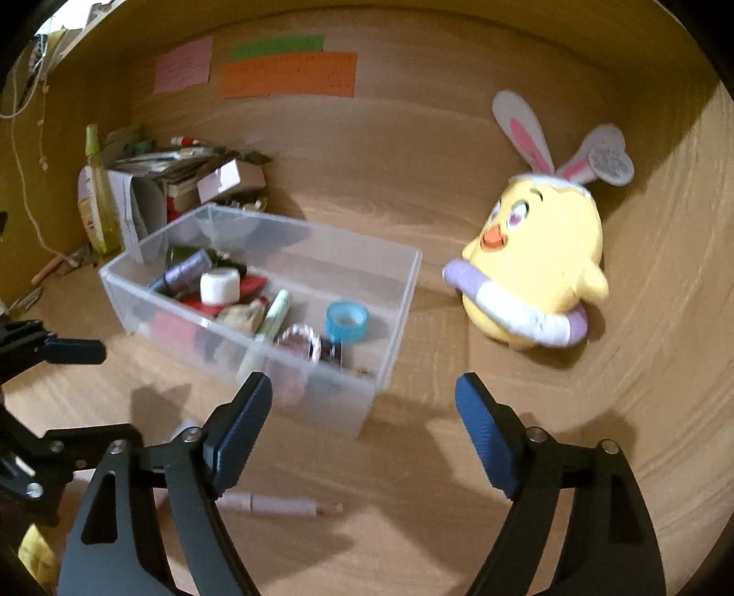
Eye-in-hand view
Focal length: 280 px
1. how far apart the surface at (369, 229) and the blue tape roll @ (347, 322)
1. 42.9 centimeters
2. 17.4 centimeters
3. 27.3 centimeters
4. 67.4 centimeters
2.
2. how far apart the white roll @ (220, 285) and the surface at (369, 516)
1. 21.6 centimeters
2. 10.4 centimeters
1.
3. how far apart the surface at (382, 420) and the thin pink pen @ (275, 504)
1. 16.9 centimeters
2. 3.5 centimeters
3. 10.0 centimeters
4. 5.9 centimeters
3.
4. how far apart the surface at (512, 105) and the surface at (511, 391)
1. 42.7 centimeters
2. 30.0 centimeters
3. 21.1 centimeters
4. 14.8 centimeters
2.
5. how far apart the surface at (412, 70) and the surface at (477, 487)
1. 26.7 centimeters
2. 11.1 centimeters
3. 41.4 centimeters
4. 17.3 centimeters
3.
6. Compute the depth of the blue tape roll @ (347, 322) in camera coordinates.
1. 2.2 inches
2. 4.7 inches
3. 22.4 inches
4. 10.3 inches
4.
